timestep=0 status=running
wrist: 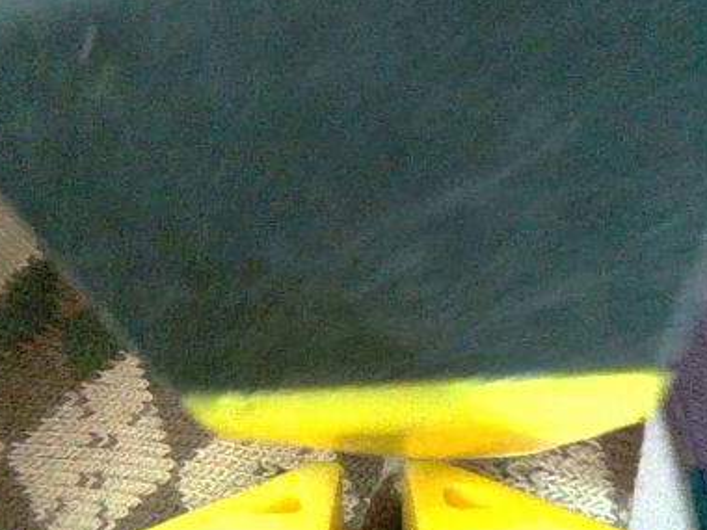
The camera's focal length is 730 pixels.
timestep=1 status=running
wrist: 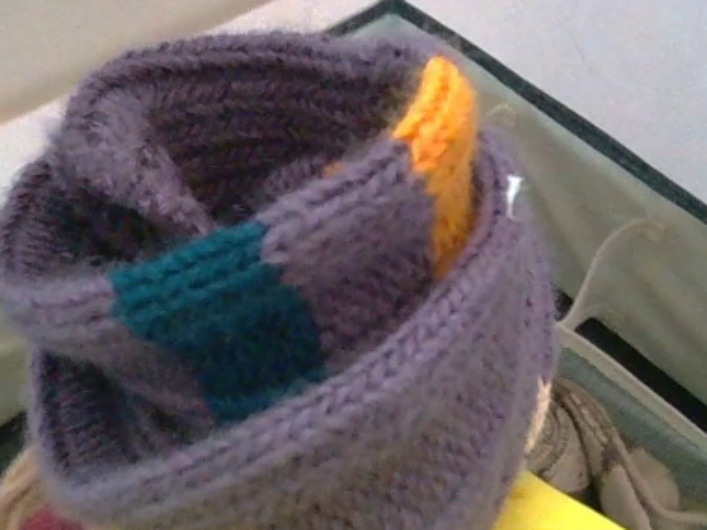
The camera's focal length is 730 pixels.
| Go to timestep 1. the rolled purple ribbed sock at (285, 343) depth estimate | 2.0 inches |
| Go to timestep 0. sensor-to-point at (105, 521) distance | 4.4 inches |
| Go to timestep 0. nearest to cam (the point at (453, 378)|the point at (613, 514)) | The point at (453, 378) |
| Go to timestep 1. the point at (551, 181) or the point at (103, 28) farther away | The point at (103, 28) |
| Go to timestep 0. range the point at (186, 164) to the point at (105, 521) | 3.3 inches |
